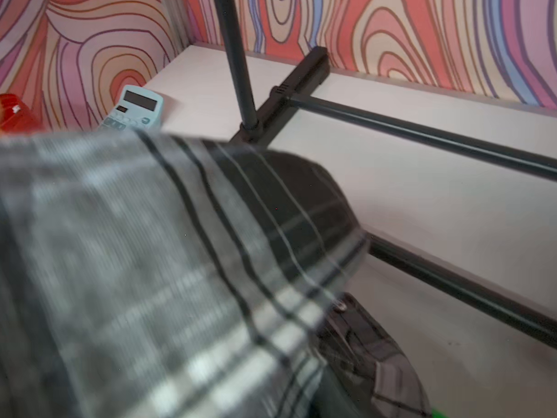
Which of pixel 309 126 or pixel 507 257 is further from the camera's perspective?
pixel 309 126

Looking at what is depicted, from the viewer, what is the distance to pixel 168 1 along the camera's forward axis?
0.64 meters

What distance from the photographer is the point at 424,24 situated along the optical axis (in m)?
0.48

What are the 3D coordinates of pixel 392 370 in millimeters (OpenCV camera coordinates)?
(60, 84, 188)

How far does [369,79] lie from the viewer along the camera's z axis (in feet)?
1.76

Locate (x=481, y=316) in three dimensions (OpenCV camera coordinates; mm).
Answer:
(171, 88, 313)

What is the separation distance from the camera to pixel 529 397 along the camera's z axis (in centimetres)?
27.9

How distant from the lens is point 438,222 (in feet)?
1.22

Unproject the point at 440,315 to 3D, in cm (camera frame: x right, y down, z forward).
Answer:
(14.1, 9.0, 31.6)

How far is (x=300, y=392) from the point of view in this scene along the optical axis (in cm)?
7.1

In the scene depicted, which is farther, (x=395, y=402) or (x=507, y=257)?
(x=507, y=257)

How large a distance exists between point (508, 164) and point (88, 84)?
68.6 cm

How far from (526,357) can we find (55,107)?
29.16 inches

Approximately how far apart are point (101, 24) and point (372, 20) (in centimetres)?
49.7

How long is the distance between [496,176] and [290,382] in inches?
15.88

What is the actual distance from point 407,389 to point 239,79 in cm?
33.3

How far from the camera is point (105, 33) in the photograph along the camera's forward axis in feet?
1.85

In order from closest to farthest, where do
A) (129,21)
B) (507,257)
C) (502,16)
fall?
(507,257) → (502,16) → (129,21)

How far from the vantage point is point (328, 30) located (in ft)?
1.82

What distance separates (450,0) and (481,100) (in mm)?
129

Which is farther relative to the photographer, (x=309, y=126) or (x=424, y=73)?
(x=424, y=73)

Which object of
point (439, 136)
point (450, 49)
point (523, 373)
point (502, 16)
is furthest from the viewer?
point (450, 49)

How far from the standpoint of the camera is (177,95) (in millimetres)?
583
